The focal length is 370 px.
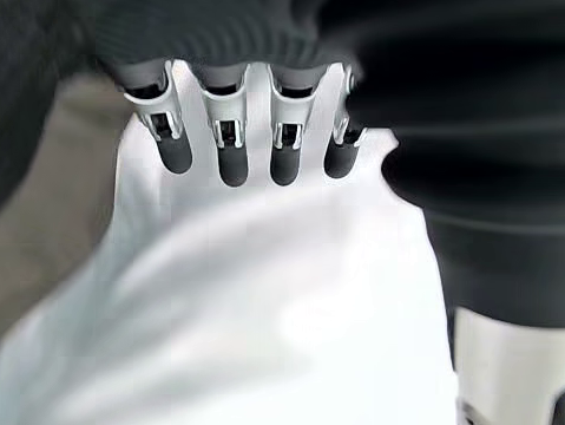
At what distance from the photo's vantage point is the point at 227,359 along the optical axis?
0.237 metres

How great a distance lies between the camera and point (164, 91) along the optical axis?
125 millimetres

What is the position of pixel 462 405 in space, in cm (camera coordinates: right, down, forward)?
(3.8, 4.1, 7.7)

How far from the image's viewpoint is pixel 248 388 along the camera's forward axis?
236 mm

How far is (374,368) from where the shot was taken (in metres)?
0.259

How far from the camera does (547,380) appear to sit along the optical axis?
6.3 cm

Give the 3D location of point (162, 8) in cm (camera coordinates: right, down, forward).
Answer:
(-2.2, -3.7, 7.0)

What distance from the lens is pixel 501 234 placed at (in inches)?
2.28

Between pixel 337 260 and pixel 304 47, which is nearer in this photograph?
pixel 304 47

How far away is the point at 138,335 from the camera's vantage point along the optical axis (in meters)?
0.237

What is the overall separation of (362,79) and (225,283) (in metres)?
0.202

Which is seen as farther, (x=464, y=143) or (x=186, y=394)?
(x=186, y=394)

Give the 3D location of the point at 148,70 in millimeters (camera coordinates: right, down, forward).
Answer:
(-37, -39, 104)

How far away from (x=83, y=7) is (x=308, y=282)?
0.691 ft

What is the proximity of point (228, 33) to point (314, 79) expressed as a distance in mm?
68

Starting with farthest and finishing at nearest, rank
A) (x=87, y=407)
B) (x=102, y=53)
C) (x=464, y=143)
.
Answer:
(x=87, y=407)
(x=102, y=53)
(x=464, y=143)

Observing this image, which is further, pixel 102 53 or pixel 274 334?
pixel 274 334

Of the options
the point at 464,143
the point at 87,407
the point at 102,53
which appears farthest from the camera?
the point at 87,407

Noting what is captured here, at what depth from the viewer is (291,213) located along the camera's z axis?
10.25 inches

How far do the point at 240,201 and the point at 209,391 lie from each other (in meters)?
0.130

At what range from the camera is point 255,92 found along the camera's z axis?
27.7cm

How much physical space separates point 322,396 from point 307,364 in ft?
0.081
